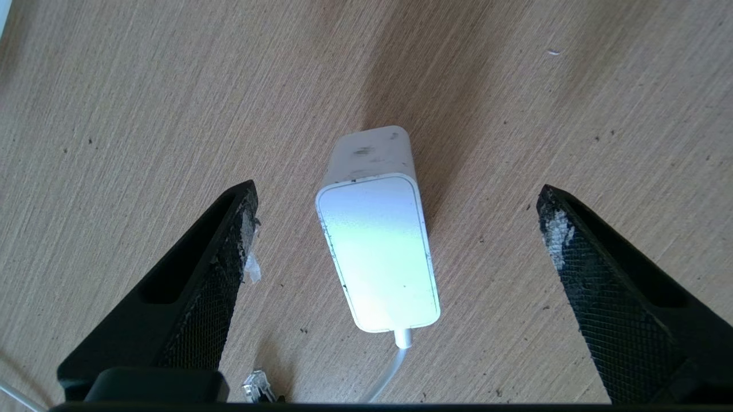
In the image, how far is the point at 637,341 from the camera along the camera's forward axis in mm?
74

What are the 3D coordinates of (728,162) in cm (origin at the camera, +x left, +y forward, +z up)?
(-13.7, 13.8, 1.8)

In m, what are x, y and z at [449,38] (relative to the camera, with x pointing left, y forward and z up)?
(-0.032, 0.140, 0.066)

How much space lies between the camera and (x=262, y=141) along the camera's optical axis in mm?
160

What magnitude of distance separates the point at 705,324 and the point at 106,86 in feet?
0.714

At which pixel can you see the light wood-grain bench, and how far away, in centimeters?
(515, 86), 14.3 centimeters

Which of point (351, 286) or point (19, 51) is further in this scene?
point (19, 51)

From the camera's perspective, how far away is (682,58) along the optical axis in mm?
136

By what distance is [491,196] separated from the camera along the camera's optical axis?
151mm

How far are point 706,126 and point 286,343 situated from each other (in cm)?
19.2

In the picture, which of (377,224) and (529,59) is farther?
(529,59)

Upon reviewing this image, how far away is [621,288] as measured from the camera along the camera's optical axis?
77 mm

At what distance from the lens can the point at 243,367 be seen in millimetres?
175

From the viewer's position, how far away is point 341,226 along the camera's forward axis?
103 mm

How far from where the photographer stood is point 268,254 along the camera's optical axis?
166 millimetres

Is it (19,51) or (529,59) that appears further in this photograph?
(19,51)

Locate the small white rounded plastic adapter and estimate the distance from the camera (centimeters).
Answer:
(378, 252), 10.6 centimeters

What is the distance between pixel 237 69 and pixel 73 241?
117mm

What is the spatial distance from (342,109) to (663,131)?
124 millimetres
